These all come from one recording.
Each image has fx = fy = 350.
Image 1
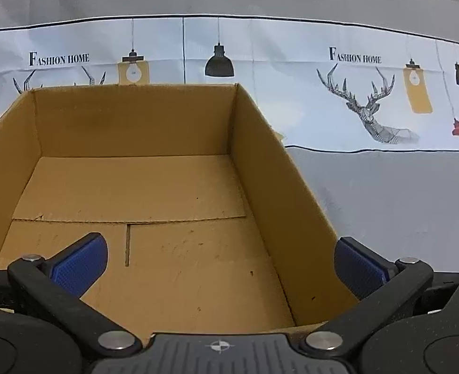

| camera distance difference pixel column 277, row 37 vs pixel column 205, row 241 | 29.6 cm |
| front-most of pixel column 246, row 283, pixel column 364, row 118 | pixel column 246, row 283 |
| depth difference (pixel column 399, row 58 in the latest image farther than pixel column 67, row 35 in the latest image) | 10.1 cm |
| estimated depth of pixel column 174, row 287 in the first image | 30.6 cm |
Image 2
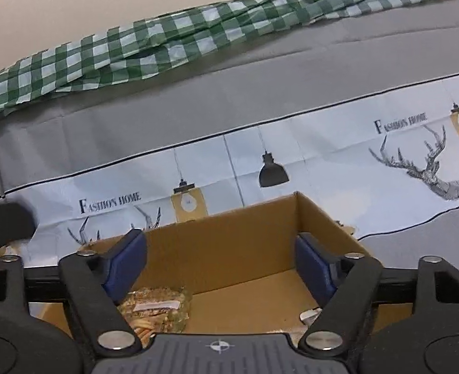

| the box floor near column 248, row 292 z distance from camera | 41.9 cm |
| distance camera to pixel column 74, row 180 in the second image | 65.9 cm |
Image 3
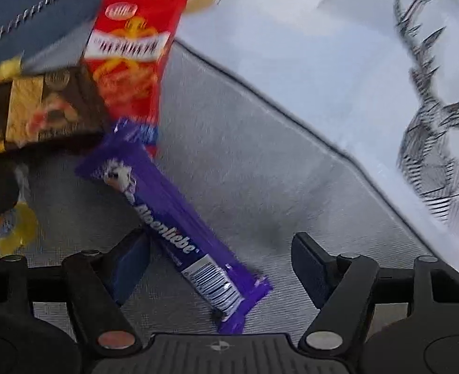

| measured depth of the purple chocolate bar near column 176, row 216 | 14.0 cm |
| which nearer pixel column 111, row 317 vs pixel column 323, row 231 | pixel column 111, row 317 |
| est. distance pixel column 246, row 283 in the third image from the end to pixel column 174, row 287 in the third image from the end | 6.5 cm |
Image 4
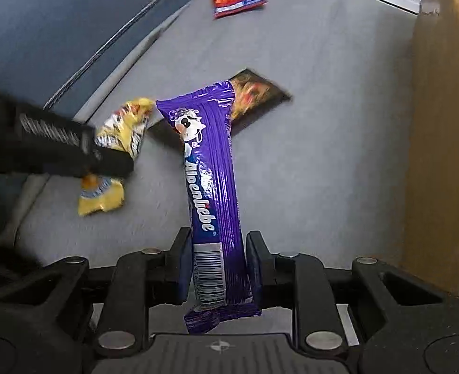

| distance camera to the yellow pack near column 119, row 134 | 22.9 cm |
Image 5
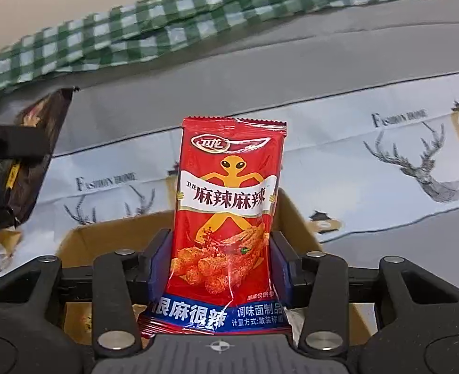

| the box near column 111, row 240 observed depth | 43.6 cm |
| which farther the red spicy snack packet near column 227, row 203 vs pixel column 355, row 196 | pixel column 355, row 196 |
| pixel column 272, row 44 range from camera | 65.6 cm |
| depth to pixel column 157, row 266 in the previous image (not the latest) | 9.8 cm |
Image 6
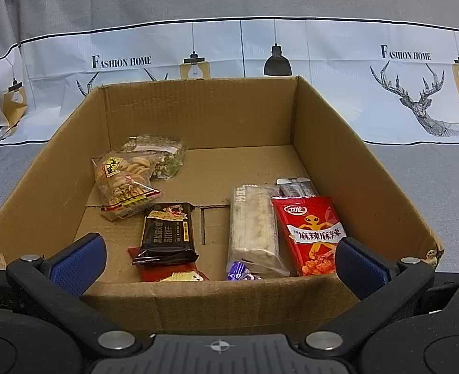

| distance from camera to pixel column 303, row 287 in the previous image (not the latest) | 9.4 cm |
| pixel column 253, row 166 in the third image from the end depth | 26.0 cm |
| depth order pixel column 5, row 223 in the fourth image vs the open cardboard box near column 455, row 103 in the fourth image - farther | pixel column 5, row 223 in the fourth image |
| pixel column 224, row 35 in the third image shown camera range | 19.4 cm |
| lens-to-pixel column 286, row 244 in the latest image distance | 30.5 cm |
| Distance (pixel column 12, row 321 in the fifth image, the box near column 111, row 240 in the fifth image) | 39.6 cm |
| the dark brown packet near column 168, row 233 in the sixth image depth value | 30.3 cm |
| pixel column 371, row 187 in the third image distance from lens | 18.3 cm |
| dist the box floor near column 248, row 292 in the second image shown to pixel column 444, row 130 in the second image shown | 53.6 cm |
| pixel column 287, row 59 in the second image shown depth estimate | 67.1 cm |
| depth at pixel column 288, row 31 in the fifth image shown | 65.3 cm |
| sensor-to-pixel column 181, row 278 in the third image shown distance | 14.9 cm |
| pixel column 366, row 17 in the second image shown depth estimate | 67.4 cm |
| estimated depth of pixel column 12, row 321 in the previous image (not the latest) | 5.7 cm |
